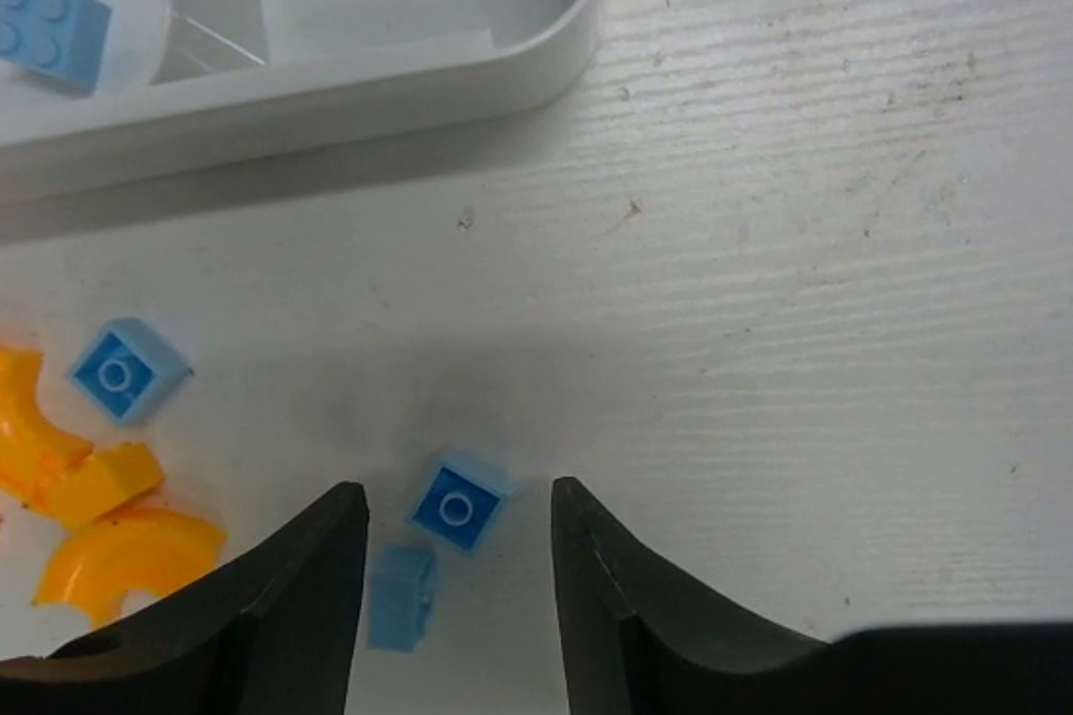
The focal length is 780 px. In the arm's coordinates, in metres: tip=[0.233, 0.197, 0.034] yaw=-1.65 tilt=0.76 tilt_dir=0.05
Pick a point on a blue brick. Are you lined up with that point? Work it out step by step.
Blue brick: at (47, 28)
Spot straight below the gripper: (464, 484)
Gap right in the image ≈ -0.072 m
Gap up in the image ≈ 0.089 m
Image right, in the arm's axes = (cos(yaw), sin(yaw)) = (cos(-1.65), sin(-1.65)) = (-0.079, -0.997)
Image up, in the arm's axes = (-sin(yaw), cos(yaw)) = (0.997, -0.079)
Move = gap right * image right + gap up * image up = -0.072 * (-0.079, -0.997) + 0.089 * (0.997, -0.079) = (0.094, 0.065) m
New position = tip + move = (0.233, 0.197) + (0.094, 0.065) = (0.327, 0.262) m
Length of the move = sqrt(0.094^2 + 0.065^2) = 0.114 m
Lined up (within 0.02 m)? 0.114 >= 0.02, so no
